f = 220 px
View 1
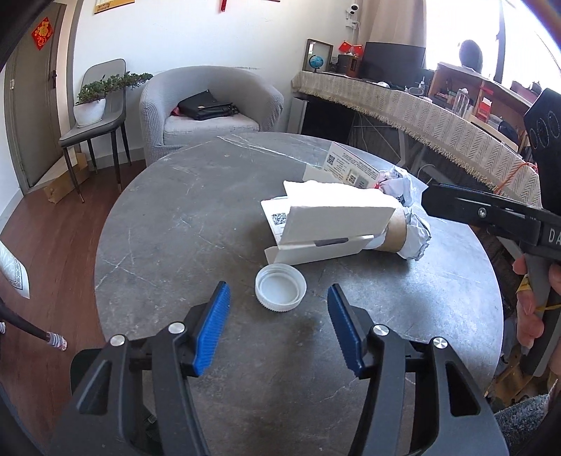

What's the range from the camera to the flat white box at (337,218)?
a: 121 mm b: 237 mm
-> a
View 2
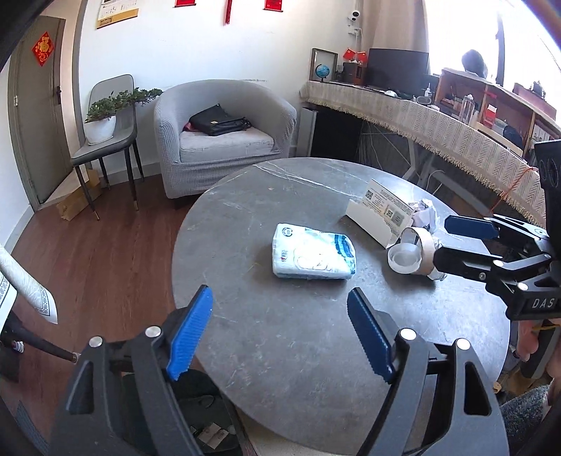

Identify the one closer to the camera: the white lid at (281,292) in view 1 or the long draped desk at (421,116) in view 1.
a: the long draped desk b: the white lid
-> b
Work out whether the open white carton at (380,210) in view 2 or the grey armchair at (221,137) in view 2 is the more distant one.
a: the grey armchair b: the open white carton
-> a
